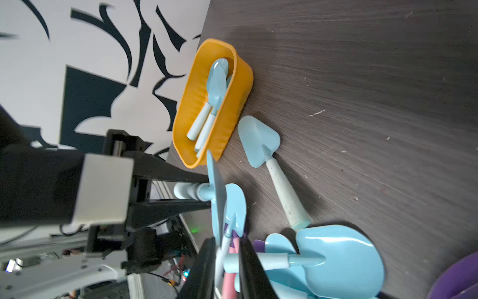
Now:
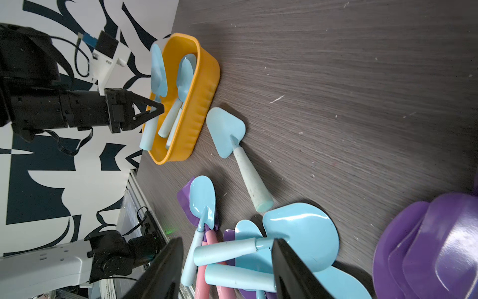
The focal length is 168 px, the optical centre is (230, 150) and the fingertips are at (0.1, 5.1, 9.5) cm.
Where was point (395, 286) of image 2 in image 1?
out of view
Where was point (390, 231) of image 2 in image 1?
[451, 274]
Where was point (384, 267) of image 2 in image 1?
out of view
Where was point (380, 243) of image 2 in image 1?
[437, 284]
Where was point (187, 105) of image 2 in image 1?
[219, 112]
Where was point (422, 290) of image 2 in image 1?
out of view
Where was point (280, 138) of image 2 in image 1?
[319, 154]
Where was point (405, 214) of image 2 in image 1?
[472, 259]
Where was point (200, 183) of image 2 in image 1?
[229, 190]
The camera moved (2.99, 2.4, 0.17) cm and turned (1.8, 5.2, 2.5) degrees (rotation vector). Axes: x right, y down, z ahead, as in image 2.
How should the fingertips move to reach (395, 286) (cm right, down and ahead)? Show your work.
Match in image 1: out of view, so can't triangulate
Estimated depth ~ 14.6 cm
Right of the camera ~ 14.5 cm
Down from the camera ~ 11.0 cm
Offset = (right, down, depth) - fingertips = (14.5, 11.0, 14.6) - (0.1, 5.1, 9.5) = (14.4, 5.9, 5.1) cm
Would closing now pinch that exact spot? no
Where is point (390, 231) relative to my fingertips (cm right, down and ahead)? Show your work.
Match in image 1: (451, 274)
Lens distortion: small
Corrected for the turn = (451, 274) rotated by (-1.8, -5.2, -2.5) degrees = (422, 260)
Shift in x = 422 - 390 = 32 px
Pixels from centre = 422 - 230 = 192 px
Depth = (focal length * move right - pixels from centre * move ahead) / shift = (168 * 2.99 - 192 * 0.17) / 32 = (502.32 - 32.64) / 32 = 469.68 / 32 = 14.7 cm
Right of the camera ~ 14.1 cm
Down from the camera ~ 6.6 cm
Offset = (right, down, depth) - fingertips = (14.1, 6.6, 14.7) - (0.1, 5.1, 9.5) = (14.0, 1.5, 5.2) cm
Would closing now pinch that exact spot? no
